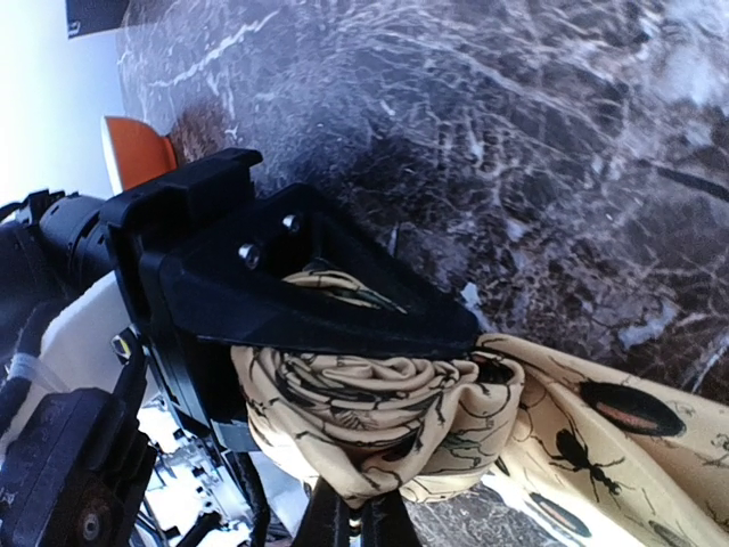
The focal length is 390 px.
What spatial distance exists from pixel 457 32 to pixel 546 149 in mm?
34

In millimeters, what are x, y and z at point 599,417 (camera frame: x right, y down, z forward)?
(58, 34, 75)

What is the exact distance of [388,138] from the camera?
0.107 metres

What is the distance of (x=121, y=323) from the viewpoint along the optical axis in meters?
0.115

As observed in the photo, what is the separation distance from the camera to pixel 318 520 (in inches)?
2.52

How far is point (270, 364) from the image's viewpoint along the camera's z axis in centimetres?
9.5

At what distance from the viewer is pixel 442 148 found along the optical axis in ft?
0.308

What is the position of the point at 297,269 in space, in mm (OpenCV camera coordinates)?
(-19, -2, 129)

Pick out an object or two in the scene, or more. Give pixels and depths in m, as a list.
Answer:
- loose coil [376,427]: 0.083 m

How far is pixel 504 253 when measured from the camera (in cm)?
9.1

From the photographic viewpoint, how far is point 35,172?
1.638 ft

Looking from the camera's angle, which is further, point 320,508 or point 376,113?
point 376,113

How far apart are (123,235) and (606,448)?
13.5 centimetres

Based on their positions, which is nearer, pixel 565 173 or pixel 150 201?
pixel 565 173

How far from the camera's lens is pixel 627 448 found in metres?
0.068

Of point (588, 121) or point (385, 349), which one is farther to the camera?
point (385, 349)

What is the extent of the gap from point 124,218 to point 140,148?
23.7 cm

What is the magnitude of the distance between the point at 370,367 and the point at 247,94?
14.2 cm
